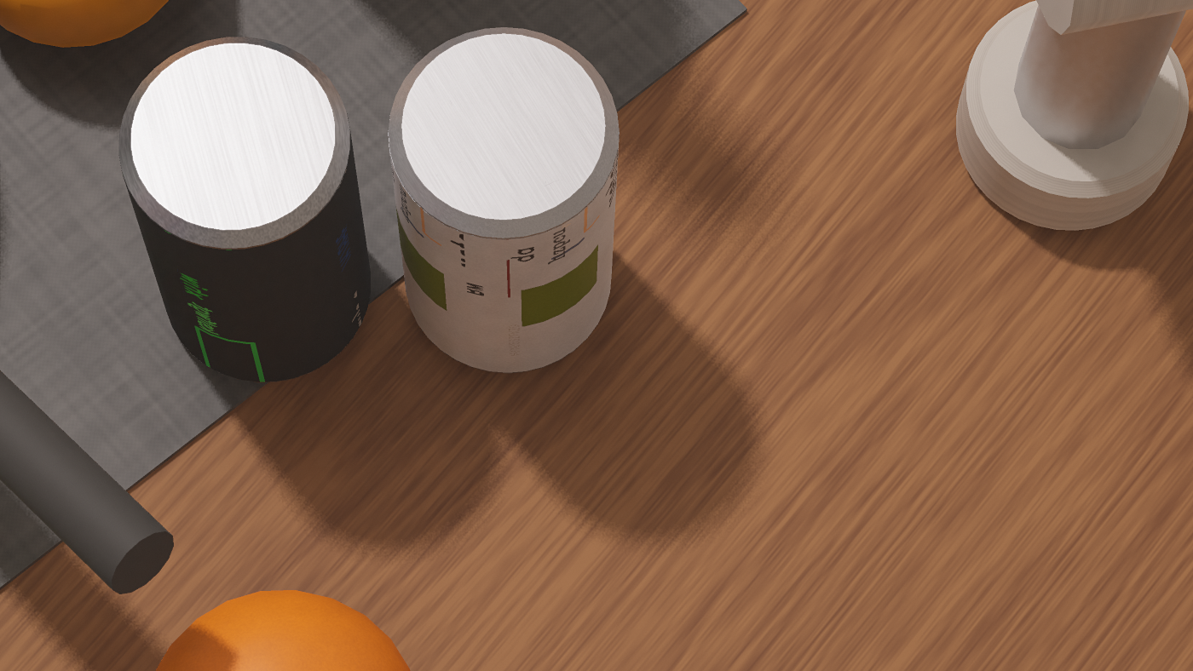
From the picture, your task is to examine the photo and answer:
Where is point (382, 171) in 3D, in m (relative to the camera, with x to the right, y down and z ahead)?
(-0.070, -0.053, 1.020)

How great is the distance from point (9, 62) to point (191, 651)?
0.24 m

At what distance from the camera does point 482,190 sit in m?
0.89

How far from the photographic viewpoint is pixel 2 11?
99.1 cm

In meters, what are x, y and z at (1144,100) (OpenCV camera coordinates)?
(0.171, -0.073, 0.979)

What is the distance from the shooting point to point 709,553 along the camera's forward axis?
0.98 meters

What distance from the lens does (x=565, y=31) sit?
1.04 meters

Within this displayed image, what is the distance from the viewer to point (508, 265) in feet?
2.97

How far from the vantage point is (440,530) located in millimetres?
981

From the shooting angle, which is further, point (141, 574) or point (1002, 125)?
point (1002, 125)

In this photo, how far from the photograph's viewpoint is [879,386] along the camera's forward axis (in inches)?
39.36

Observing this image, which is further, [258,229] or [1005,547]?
[1005,547]

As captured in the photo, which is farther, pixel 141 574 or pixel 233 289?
pixel 233 289

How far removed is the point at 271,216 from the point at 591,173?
91mm

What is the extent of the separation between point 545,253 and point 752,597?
0.467ft

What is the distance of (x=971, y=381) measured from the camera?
100.1 centimetres

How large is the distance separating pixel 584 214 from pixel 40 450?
0.17 metres
